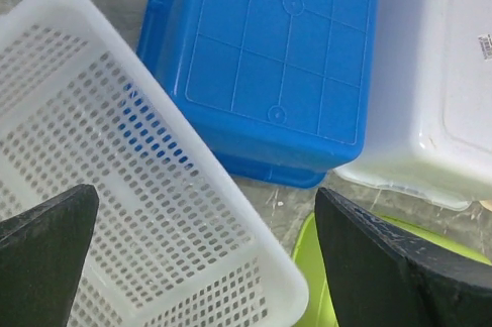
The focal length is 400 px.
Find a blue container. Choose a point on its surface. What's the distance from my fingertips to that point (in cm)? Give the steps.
Where the fingertips would meet: at (224, 195), depth ≈ 14.9 cm
Blue container: at (259, 27), depth ≈ 44.6 cm
Forward = object depth − fingertip depth = 44.6 − 14.9 = 29.7 cm
Right of the fingertips ≈ 4.2 cm
Down from the fingertips ≈ -15.2 cm
Straight-line distance = √(forward² + right² + down²) = √(29.7² + 4.2² + (-15.2)²) = 33.6 cm
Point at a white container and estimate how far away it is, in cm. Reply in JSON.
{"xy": [455, 130], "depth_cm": 51.3}
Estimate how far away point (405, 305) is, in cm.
8.4
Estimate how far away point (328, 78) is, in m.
0.473
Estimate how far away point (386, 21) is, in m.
0.580
